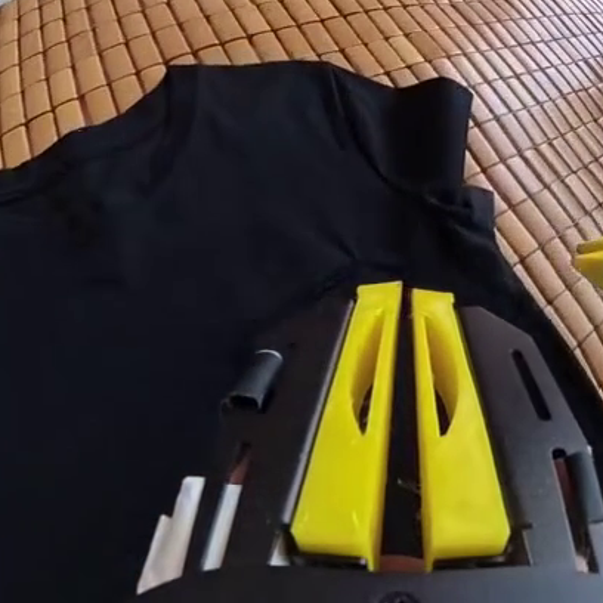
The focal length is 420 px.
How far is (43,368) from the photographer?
0.247 meters

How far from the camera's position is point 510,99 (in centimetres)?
35.6

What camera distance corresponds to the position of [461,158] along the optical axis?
311mm

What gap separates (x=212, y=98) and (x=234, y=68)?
3.7 centimetres

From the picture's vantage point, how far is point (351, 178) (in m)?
0.306

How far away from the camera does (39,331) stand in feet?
0.827

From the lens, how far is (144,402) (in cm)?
25.1

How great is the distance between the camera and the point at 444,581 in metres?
0.048

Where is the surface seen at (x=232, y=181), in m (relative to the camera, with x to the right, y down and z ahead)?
(-0.051, -0.085, 0.295)

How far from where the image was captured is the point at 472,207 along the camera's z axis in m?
0.304

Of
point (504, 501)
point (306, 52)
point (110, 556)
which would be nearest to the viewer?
point (504, 501)

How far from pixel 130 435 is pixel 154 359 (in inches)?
1.90

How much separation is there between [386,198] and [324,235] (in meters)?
0.058

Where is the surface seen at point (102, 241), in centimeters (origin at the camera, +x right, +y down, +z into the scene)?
(-13.6, -3.8, 27.1)

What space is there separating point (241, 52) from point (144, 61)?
0.086m

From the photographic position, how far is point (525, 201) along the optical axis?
0.322 metres

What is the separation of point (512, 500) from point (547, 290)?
293 mm

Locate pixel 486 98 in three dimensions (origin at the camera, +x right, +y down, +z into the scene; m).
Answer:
(0.173, -0.202, 0.350)

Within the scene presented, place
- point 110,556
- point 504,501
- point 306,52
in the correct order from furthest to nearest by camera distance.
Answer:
point 306,52
point 110,556
point 504,501

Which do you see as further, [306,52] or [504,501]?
[306,52]

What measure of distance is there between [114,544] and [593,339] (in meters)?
0.386

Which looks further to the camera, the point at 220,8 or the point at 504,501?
the point at 220,8

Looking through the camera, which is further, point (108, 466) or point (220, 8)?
point (220, 8)
